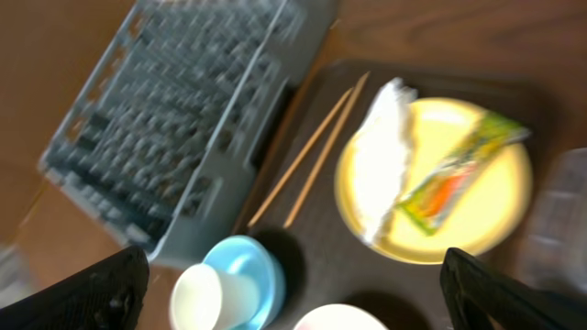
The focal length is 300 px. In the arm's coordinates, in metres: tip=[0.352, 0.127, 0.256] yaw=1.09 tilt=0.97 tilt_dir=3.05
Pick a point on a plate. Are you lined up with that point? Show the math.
Plate: at (495, 206)
Spot straight below the gripper: (414, 293)
Error right in the image ~ 0.087 m
Error up in the image ~ 0.077 m
Image right, in the arm's axes = (cos(yaw), sin(yaw)) = (cos(1.09), sin(1.09)) = (0.462, 0.887)
Image up, in the arm's axes = (-sin(yaw), cos(yaw)) = (-0.887, 0.462)
Move = error right * image right + error up * image up = 0.087 * (0.462, 0.887) + 0.077 * (-0.887, 0.462) = (-0.028, 0.113) m
Target = tip + move = (0.352, 0.127) + (-0.028, 0.113) = (0.324, 0.240) m
Length of the move = sqrt((-0.028)**2 + 0.113**2) = 0.116 m
Lined up (within 0.02 m)? 0.116 >= 0.02, so no
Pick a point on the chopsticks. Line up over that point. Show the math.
Chopsticks: at (321, 160)
Spot straight below the gripper: (414, 293)
Error right in the image ~ -0.093 m
Error up in the image ~ 0.168 m
Image right, in the arm's axes = (cos(yaw), sin(yaw)) = (cos(1.09), sin(1.09)) = (0.462, 0.887)
Image up, in the arm's axes = (-sin(yaw), cos(yaw)) = (-0.887, 0.462)
Move = error right * image right + error up * image up = -0.093 * (0.462, 0.887) + 0.168 * (-0.887, 0.462) = (-0.192, -0.005) m
Target = tip + move = (0.352, 0.127) + (-0.192, -0.005) = (0.160, 0.122) m
Length of the move = sqrt((-0.192)**2 + (-0.005)**2) = 0.192 m
Already lined up (within 0.02 m)? 0.192 >= 0.02, so no
